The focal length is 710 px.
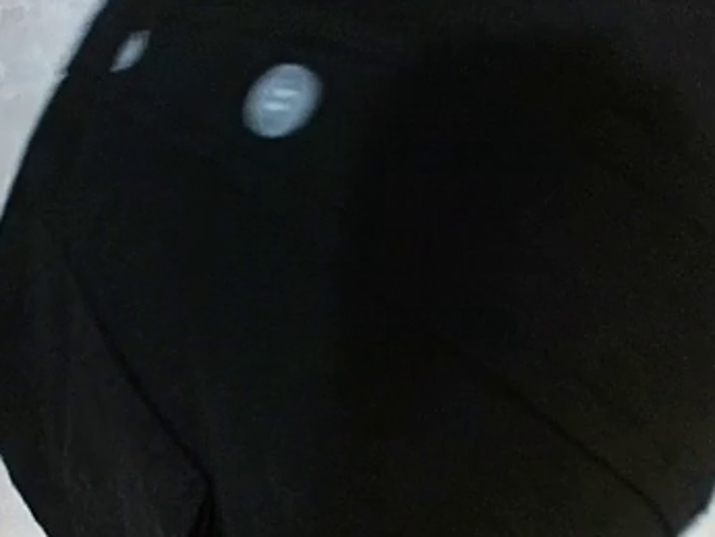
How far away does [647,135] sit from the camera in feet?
0.664

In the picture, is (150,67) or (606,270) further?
(150,67)

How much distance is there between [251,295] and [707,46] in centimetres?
16.8

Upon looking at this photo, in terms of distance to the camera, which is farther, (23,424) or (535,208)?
(23,424)

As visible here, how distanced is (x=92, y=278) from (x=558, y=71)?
6.21 inches

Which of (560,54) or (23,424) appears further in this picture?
(23,424)

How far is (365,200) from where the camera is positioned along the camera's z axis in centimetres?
19.7

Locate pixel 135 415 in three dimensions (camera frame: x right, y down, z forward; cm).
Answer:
(-6.4, 4.3, 19.5)

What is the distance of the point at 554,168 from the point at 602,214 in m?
0.019

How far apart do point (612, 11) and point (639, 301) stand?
0.093 metres

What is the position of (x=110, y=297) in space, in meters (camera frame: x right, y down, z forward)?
(-0.075, 0.009, 0.206)

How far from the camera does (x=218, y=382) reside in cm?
18.7

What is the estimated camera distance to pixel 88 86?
0.223 meters

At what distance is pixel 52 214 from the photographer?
0.725 feet

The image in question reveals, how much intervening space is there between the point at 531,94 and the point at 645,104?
3.8 centimetres

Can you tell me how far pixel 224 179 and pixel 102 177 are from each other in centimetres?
4.4

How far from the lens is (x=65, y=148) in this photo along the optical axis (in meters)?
0.223

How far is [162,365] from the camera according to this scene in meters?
0.195

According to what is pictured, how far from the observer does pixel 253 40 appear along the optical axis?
8.43 inches

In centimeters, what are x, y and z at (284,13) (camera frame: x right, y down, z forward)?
(-2.2, -8.1, 21.4)

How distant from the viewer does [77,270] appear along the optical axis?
213 mm
